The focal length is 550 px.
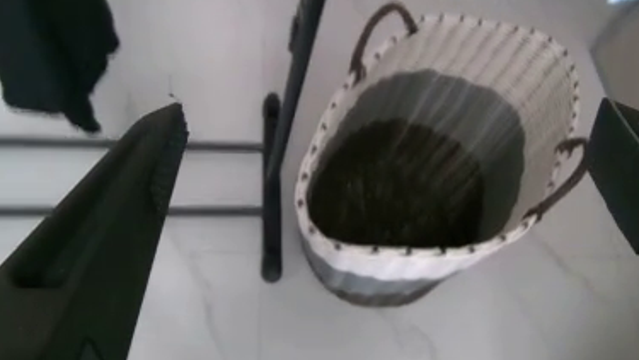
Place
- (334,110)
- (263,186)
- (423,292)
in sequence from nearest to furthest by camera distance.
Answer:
(334,110), (423,292), (263,186)

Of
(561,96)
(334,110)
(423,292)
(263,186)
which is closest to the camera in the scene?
(334,110)

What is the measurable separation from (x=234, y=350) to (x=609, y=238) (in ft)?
2.858

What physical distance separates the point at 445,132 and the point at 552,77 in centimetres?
26.4

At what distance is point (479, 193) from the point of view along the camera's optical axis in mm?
1073

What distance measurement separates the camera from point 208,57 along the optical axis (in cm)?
125.8

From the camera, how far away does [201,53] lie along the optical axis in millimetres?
1258

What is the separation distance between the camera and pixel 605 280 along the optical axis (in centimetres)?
121.5

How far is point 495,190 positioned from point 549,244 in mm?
320

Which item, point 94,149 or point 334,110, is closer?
point 334,110

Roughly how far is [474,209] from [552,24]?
0.760 m

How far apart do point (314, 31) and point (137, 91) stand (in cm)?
61.7

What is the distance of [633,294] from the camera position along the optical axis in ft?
3.989

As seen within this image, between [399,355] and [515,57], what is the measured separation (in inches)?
23.13

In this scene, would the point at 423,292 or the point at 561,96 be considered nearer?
the point at 561,96

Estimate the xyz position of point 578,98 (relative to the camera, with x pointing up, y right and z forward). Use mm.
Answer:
(123, 391, 807)

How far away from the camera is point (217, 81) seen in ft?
4.058

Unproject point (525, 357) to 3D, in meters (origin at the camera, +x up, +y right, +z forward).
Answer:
(-0.352, 0.412, 1.112)

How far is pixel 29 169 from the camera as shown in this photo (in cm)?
108.2

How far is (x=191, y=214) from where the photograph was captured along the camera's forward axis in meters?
1.103

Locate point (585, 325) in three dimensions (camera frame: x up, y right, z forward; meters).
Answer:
(-0.305, 0.561, 1.164)

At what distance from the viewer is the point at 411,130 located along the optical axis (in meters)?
1.119

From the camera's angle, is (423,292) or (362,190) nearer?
(423,292)
